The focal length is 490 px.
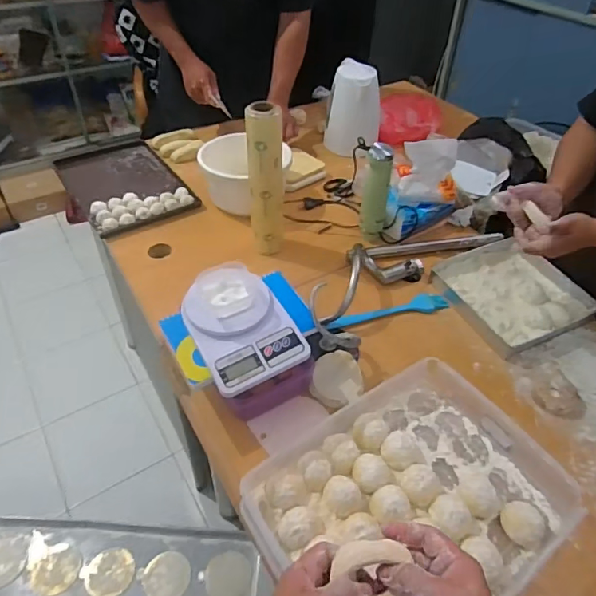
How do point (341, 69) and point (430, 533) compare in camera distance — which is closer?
point (430, 533)

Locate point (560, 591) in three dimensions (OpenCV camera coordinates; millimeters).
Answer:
(323, 360, 613)

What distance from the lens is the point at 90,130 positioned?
101.64 inches

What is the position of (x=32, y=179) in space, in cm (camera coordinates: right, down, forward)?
(-134.5, -60.7, 248.8)

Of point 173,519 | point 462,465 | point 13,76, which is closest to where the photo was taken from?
point 462,465

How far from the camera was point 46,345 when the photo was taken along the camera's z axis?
1.853 m

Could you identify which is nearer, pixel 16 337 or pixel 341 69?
pixel 341 69

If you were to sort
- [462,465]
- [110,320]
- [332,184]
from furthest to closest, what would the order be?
[110,320] > [332,184] > [462,465]

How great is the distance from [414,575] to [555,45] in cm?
220.5

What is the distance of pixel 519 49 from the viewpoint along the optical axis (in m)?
2.038

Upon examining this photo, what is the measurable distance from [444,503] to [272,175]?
0.608m

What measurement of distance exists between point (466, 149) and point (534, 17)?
45.72 inches

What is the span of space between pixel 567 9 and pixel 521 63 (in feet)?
0.936

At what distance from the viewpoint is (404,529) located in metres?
0.425

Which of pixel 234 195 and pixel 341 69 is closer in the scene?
pixel 234 195

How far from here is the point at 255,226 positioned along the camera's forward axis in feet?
3.255

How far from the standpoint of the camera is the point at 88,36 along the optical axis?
2400mm

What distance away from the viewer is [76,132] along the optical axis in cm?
255.2

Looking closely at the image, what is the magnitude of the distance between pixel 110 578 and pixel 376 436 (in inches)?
20.44

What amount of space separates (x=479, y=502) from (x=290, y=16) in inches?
47.17

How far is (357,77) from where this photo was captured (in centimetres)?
121.2

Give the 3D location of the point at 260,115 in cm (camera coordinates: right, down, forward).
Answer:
(-6.5, -31.8, 83.4)

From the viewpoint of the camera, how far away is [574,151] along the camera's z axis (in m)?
0.890
